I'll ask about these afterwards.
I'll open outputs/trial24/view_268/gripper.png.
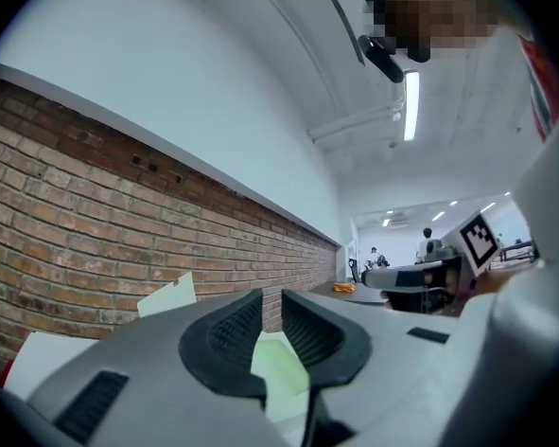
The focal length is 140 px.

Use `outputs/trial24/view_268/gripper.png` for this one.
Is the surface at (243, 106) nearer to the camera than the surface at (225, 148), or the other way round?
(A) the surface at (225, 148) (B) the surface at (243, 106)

A

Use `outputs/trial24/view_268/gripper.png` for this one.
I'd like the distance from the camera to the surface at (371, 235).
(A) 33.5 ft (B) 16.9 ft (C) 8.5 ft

B

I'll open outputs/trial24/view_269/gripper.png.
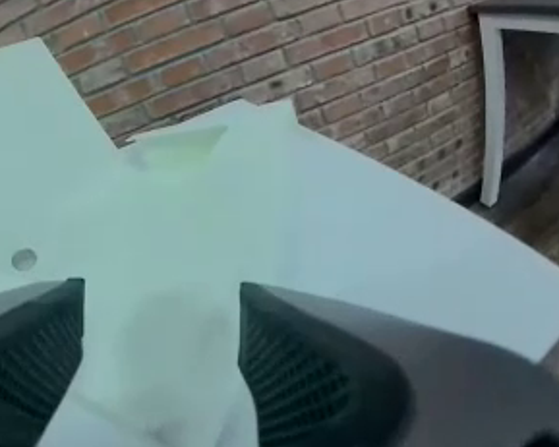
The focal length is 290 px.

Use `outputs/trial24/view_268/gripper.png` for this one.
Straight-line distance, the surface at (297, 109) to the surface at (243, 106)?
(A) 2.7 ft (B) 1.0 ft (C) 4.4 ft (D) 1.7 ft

C

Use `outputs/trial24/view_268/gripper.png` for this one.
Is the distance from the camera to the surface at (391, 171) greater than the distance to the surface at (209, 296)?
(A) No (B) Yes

B

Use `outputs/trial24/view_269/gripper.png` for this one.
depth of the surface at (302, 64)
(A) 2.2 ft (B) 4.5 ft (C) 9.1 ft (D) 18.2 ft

A

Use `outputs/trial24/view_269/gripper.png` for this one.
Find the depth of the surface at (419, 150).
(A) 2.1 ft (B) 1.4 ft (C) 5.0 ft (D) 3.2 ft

D

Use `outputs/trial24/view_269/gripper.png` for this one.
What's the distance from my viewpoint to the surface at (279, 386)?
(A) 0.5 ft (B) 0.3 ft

B

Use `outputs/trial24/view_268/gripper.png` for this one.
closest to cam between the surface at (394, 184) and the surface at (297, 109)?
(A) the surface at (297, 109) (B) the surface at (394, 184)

A

